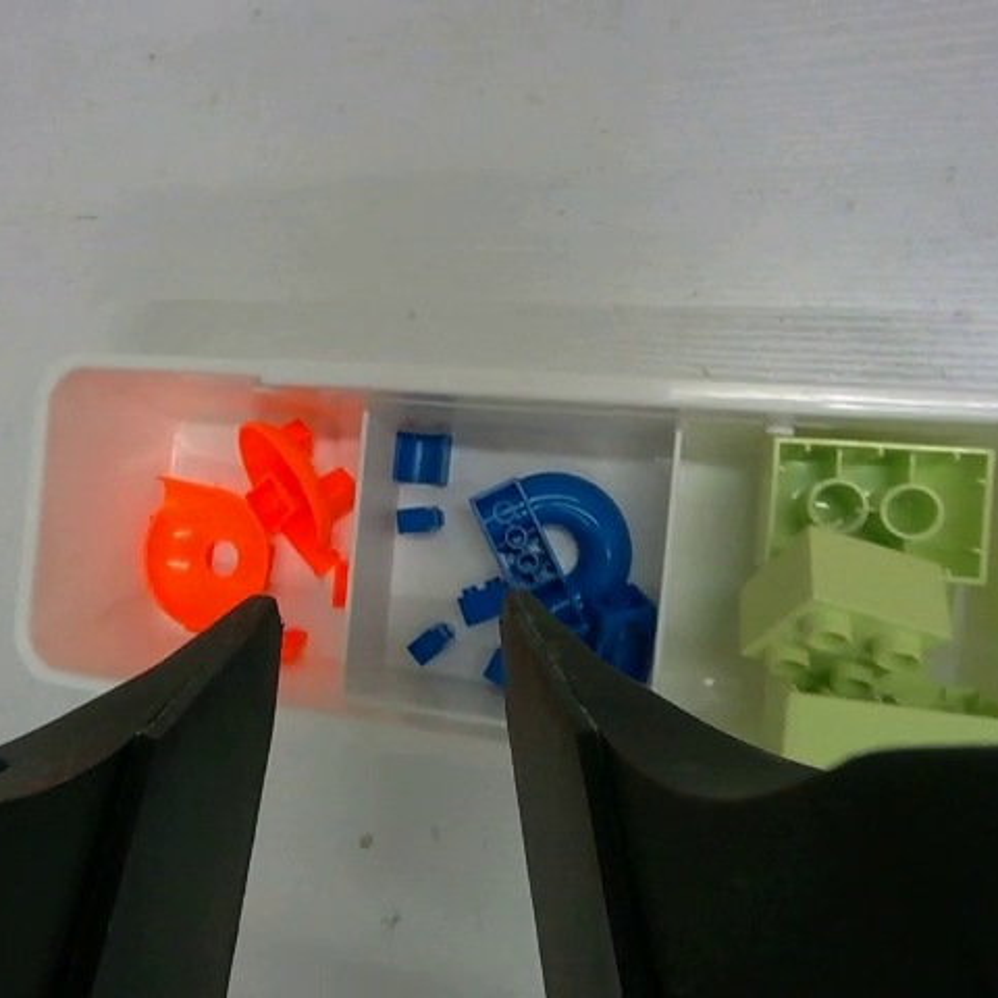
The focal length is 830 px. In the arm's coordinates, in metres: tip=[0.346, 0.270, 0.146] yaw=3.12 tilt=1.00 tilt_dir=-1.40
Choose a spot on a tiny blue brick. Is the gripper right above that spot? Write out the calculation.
Tiny blue brick: at (435, 639)
Spot straight below the gripper: (514, 597)
Error right in the picture ≈ -0.022 m
Error up in the picture ≈ -0.012 m
Picture right, in the arm's axes = (cos(yaw), sin(yaw)) = (cos(3.12), sin(3.12)) = (-1.000, 0.022)
Picture up, in the arm's axes = (-sin(yaw), cos(yaw)) = (-0.022, -1.000)
Move = error right * picture right + error up * picture up = -0.022 * (-1.000, 0.022) + (-0.012) * (-0.022, -1.000) = (0.022, 0.012) m
Goal = tip + move = (0.346, 0.270) + (0.022, 0.012) = (0.368, 0.282) m
Length of the move = sqrt(0.022^2 + 0.012^2) = 0.025 m
Lined up (within 0.02 m)? 0.025 >= 0.02, so no
